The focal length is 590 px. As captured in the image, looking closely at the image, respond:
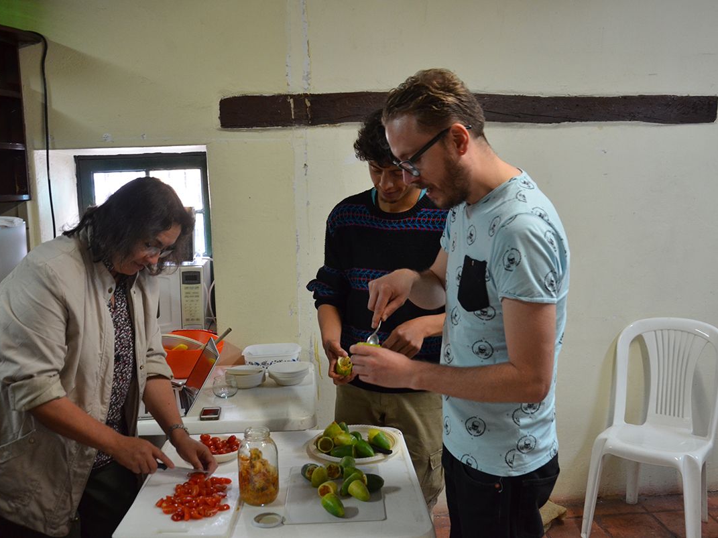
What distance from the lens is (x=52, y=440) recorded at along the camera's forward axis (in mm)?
1698

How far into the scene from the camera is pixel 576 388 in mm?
3182

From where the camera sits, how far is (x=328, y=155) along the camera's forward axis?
2944 millimetres

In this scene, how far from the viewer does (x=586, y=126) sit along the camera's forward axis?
9.99 feet

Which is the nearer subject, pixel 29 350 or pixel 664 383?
pixel 29 350

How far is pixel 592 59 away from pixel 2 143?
2.86m

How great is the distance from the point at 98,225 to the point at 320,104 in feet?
4.85

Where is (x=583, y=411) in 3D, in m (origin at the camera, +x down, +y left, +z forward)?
(0.77, -1.21, 3.20)

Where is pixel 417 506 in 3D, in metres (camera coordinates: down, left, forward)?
(0.59, -0.15, 1.48)

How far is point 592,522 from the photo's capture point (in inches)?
117

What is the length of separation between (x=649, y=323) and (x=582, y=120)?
3.69 ft

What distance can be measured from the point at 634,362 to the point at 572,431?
0.50m

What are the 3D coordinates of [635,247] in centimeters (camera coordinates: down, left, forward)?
(-11, -146, 313)

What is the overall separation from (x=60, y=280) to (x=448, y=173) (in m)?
1.07

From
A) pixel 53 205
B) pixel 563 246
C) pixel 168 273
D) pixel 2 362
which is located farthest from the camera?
pixel 53 205

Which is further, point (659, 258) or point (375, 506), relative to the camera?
point (659, 258)

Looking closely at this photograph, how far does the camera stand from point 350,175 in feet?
9.73

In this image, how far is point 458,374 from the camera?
138 cm

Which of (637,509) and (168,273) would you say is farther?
(637,509)

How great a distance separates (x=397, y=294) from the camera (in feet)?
5.93

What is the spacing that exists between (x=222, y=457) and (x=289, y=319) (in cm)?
132

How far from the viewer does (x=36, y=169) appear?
2.86 meters

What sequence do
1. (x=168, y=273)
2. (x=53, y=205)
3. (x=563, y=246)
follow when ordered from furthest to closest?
(x=53, y=205) → (x=168, y=273) → (x=563, y=246)
